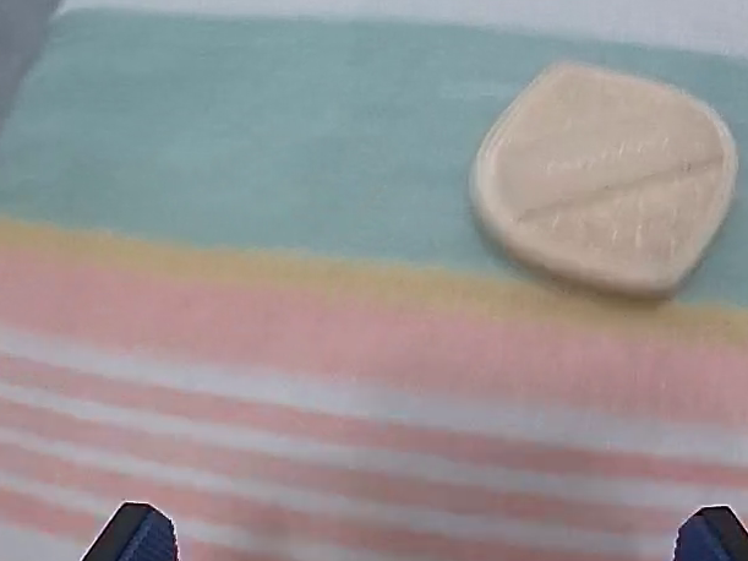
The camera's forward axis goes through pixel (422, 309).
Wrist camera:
(1) In the camera's frame, with x right, y down, z forward, what is the (x, y, z) position of the sponge in m?
Solution: 0.045, -0.035, 0.180
